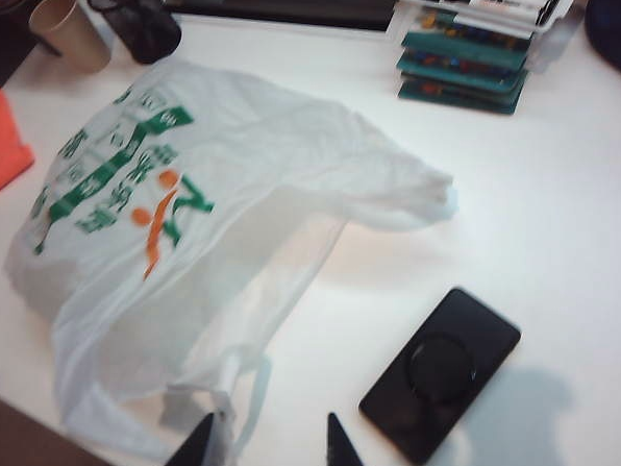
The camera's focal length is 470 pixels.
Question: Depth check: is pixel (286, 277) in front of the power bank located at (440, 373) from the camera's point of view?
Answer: no

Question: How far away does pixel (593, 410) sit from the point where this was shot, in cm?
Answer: Approximately 37.5 centimetres.

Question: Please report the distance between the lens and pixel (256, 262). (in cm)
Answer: Looks like 50.6 centimetres.

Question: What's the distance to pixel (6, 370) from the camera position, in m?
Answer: 0.544 metres from the camera.

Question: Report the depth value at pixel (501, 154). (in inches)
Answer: 19.3 inches from the camera.

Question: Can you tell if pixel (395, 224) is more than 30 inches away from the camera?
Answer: no

